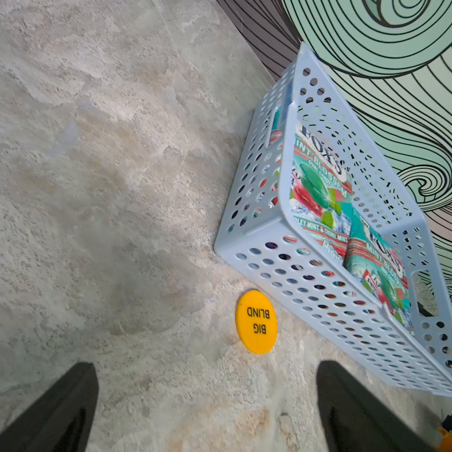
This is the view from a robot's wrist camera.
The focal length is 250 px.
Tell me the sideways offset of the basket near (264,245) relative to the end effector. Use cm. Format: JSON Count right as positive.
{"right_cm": 4.2}

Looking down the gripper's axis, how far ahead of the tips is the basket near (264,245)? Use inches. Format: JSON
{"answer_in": 3.7}

